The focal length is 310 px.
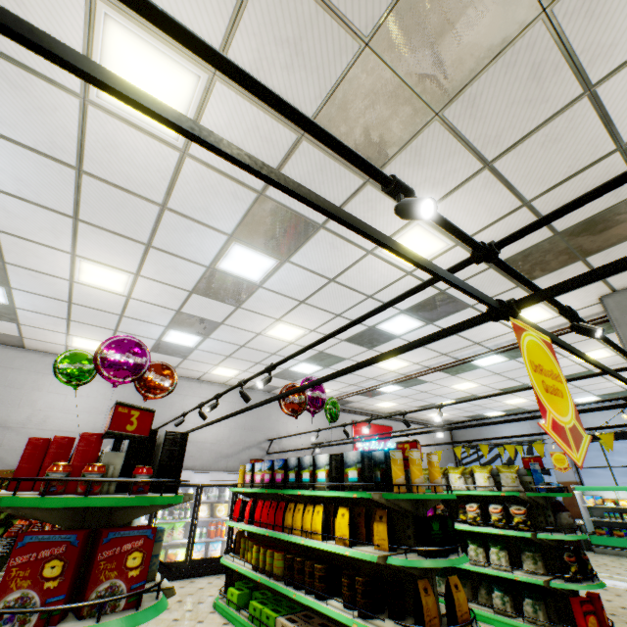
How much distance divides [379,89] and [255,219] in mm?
2029

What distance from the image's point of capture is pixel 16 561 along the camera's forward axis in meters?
1.70

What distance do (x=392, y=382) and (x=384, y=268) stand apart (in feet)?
20.9

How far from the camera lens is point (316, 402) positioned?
606cm

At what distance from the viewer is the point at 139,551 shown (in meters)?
1.98

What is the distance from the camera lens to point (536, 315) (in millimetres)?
6262

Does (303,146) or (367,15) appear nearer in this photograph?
(367,15)

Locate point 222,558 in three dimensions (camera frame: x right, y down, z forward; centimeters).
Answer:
(-173, 468, 598)

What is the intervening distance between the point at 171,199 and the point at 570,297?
6.69m

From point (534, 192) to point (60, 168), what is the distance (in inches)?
210

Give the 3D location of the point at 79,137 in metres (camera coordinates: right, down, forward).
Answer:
(-2.32, -1.75, 3.12)

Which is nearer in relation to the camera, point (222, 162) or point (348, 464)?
point (222, 162)

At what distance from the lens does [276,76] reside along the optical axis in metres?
2.64

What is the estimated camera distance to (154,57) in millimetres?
2525

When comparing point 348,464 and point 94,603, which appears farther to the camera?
point 348,464

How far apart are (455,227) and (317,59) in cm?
186

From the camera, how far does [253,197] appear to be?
375cm

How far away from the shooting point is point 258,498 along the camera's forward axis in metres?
6.68

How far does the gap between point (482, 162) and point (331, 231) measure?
186 cm

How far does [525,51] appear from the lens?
2.47m

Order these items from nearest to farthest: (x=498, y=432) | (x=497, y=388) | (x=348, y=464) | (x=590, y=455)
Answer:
(x=348, y=464) → (x=497, y=388) → (x=498, y=432) → (x=590, y=455)

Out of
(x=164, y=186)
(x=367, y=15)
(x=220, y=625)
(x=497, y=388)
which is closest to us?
(x=367, y=15)

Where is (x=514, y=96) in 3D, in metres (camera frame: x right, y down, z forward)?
(1.77, -1.90, 2.75)
